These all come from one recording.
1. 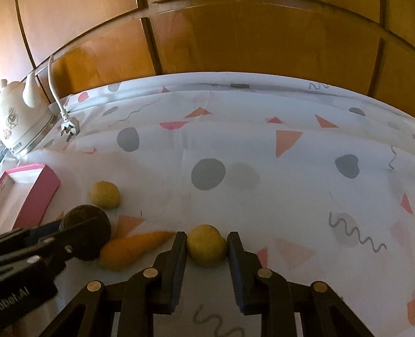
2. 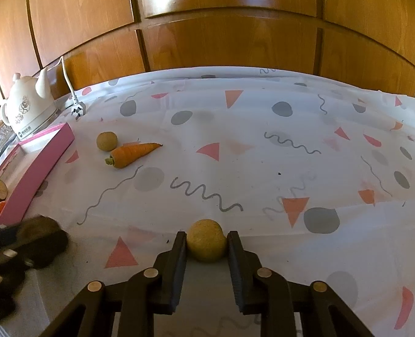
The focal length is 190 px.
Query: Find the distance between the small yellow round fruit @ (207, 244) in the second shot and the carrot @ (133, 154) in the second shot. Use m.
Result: 0.131
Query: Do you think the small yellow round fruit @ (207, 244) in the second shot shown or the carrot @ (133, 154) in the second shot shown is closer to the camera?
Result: small yellow round fruit
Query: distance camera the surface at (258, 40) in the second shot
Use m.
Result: 0.317
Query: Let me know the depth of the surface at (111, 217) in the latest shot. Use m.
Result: 0.138
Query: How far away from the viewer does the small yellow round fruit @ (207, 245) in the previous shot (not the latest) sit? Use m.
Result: 0.103
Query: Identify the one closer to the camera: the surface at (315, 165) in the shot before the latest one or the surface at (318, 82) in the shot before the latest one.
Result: surface at (315, 165) in the shot before the latest one
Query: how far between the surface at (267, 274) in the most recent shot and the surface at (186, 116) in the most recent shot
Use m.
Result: 0.217
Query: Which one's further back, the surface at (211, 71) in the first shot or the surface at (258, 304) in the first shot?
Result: surface at (211, 71) in the first shot
